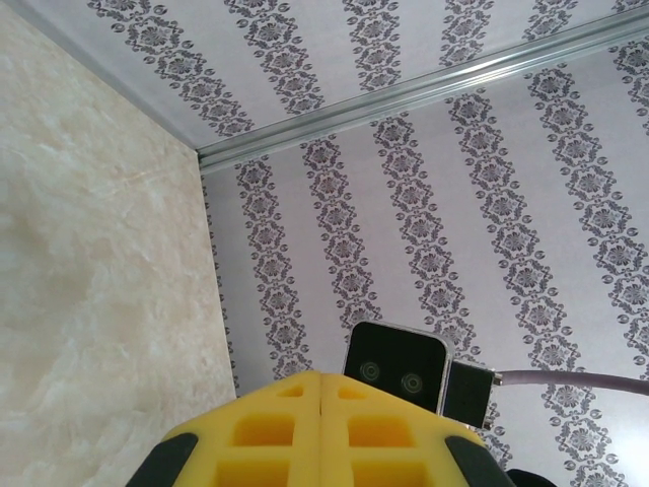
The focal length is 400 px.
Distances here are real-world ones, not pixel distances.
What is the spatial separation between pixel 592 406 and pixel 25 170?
0.743m

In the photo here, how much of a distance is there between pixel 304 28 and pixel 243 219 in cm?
34.2

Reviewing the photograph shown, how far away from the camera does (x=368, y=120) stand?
0.721 m

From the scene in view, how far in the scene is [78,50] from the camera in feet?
1.490

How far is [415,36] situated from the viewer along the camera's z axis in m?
0.590

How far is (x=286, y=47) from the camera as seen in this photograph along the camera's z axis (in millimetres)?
558

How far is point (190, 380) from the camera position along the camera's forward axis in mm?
493

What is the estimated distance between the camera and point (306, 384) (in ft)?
0.273

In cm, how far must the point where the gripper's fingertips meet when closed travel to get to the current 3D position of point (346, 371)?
8.4

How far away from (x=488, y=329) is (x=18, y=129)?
2.079 feet

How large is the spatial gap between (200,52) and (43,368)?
423 mm

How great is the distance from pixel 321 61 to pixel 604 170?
473 mm

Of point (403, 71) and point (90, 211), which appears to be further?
point (403, 71)

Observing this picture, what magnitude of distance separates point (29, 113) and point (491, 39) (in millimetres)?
638

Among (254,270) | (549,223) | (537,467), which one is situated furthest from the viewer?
(254,270)

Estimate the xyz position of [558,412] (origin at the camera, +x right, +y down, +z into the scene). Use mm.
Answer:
(350, 241, 574)

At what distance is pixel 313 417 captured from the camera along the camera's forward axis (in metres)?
0.069

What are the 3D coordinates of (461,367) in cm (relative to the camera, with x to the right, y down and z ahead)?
(6.0, 5.0, 16.4)

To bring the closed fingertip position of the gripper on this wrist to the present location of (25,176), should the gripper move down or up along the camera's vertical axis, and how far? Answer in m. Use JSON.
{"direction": "up", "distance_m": 0.094}

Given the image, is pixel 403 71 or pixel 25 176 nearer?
pixel 25 176

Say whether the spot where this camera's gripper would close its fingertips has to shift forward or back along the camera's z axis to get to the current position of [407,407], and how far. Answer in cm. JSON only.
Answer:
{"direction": "back", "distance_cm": 2.0}

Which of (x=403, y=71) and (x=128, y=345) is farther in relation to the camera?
(x=403, y=71)

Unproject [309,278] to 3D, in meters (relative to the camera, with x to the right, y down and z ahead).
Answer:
(-0.014, 0.055, 0.696)

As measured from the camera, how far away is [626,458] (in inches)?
21.54

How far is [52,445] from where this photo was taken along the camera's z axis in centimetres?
29.4

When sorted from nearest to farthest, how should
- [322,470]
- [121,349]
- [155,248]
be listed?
[322,470] < [121,349] < [155,248]

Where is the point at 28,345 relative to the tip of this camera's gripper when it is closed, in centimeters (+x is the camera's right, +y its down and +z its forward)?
(-21.8, 4.0, 20.3)
